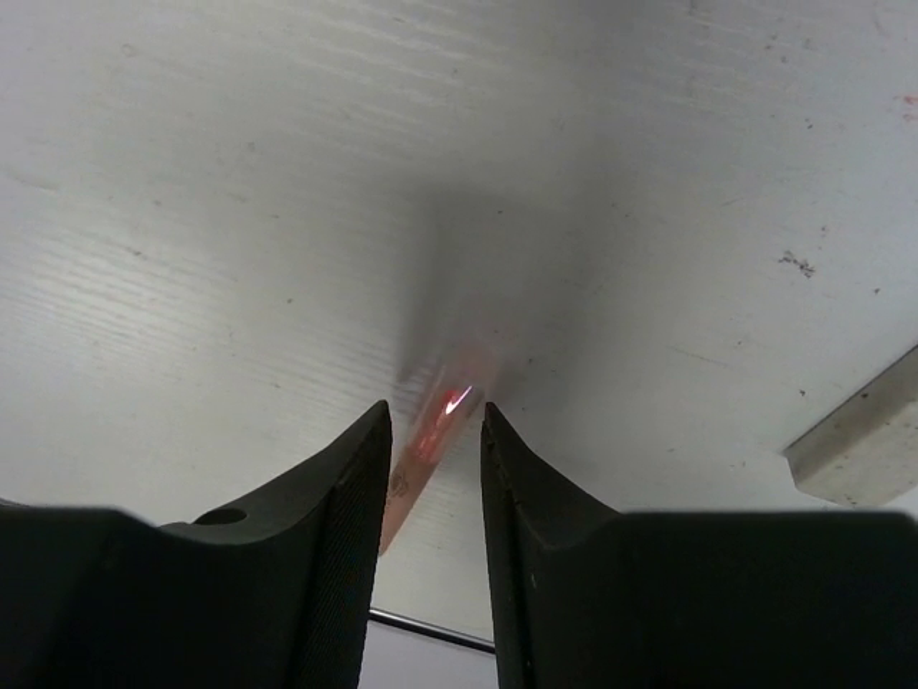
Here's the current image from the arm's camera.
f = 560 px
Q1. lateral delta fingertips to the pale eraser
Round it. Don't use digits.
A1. Nine centimetres right

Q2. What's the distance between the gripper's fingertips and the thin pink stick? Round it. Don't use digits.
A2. Four centimetres

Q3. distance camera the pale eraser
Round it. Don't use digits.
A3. Twelve centimetres

